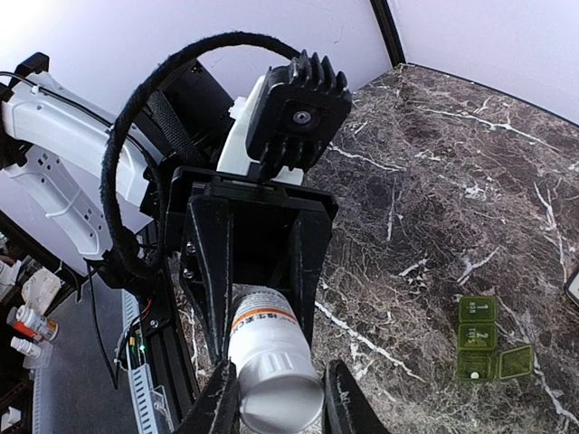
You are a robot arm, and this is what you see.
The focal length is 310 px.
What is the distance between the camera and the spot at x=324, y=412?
approximately 8.5 centimetres
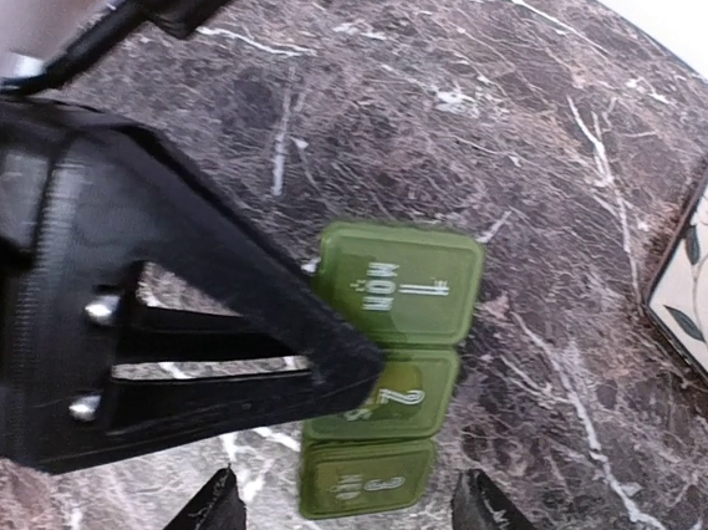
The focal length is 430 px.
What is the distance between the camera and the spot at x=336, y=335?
approximately 8.8 centimetres
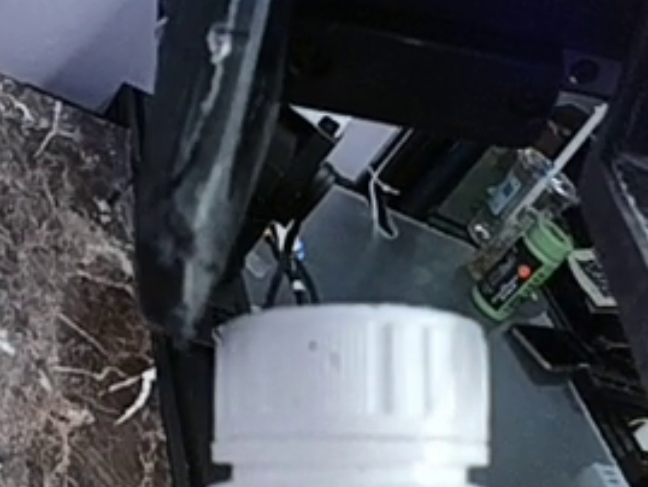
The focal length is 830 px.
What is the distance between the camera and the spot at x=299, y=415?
approximately 7.6 centimetres
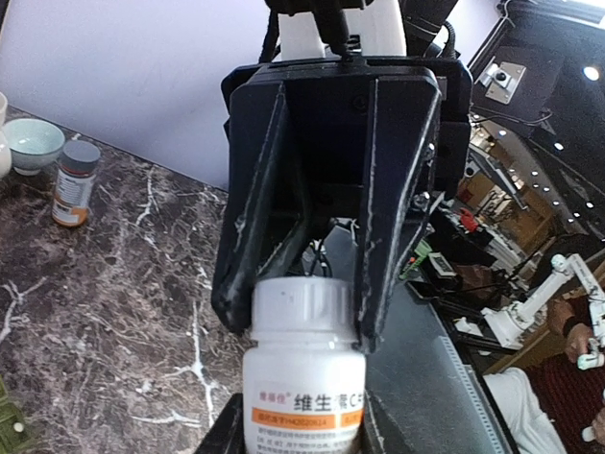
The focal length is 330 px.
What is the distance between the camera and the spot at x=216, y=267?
approximately 8.2 centimetres
